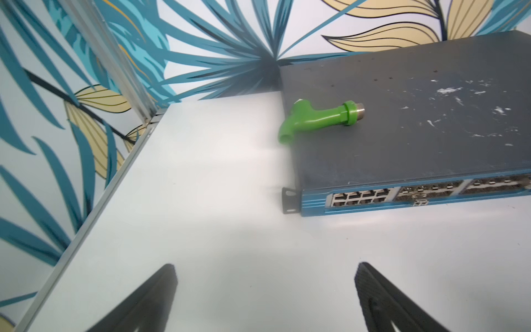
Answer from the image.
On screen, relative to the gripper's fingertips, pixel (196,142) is higher.
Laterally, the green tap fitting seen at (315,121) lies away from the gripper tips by 6 cm to the right.
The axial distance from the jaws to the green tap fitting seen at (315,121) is 16 cm.
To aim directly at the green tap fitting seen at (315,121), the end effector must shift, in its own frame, up.
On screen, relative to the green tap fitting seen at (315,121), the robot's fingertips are lower.
